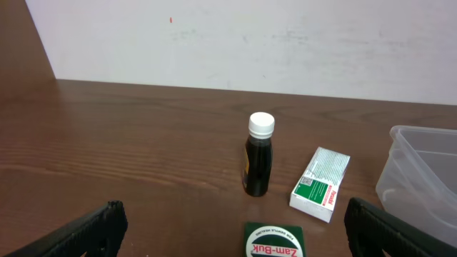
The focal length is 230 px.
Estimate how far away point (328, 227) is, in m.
0.28
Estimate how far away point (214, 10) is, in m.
0.52
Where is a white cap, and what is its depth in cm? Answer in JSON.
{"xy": [261, 126], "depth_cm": 26.2}
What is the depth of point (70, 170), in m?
0.35
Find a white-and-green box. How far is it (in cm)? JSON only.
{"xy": [320, 183], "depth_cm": 29.7}
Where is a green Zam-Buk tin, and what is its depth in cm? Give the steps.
Location: (275, 242)
Edges: (244, 239), (303, 239)
Apparent size = 303 - 244 = 59 px
Real size ~ 6.2 cm
Distance from the camera = focal length * real size / apparent size = 230 * 6.2 / 59 = 24.2 cm
